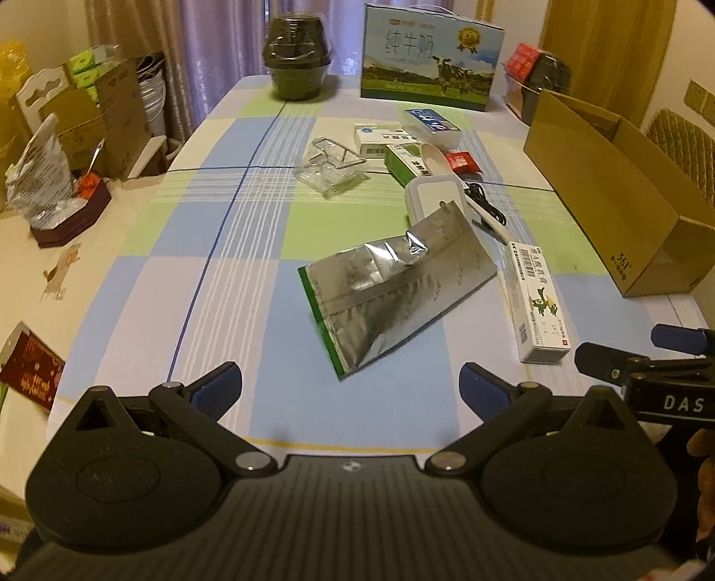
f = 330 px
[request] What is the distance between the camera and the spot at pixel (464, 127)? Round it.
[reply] The camera is 0.55 m from the spot at pixel (464, 127).
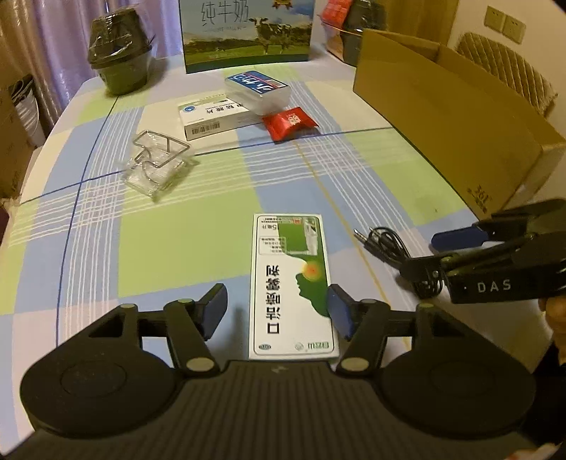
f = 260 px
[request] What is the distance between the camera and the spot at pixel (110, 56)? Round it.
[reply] The camera is 0.32 m from the spot at pixel (110, 56).
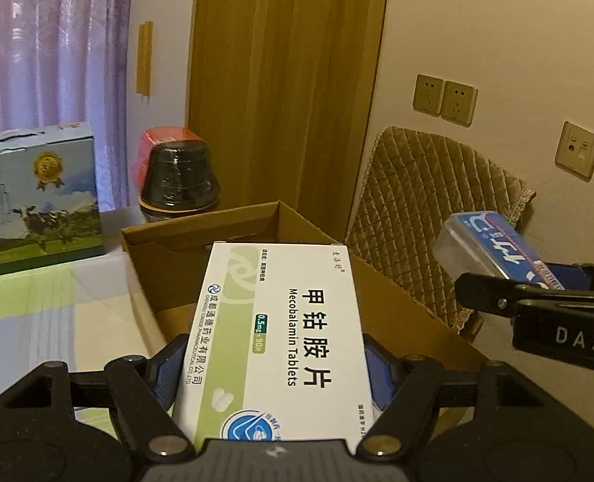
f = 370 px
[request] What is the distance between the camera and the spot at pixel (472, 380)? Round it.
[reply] The camera is 0.09 m from the spot at pixel (472, 380).
